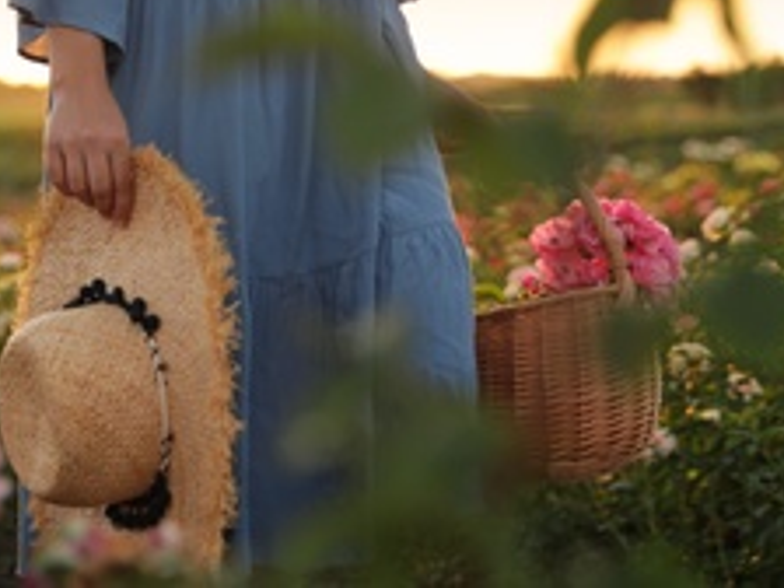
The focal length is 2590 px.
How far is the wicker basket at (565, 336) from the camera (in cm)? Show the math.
Opposite edges: (580, 192), (655, 425)
True span ≈ 29.9 cm
Apparent span = sqrt((655 - 580)^2 + (425 - 192)^2) = 245 px
Distance = focal length * true span / apparent span = 2590 * 29.9 / 245 = 316.1 cm
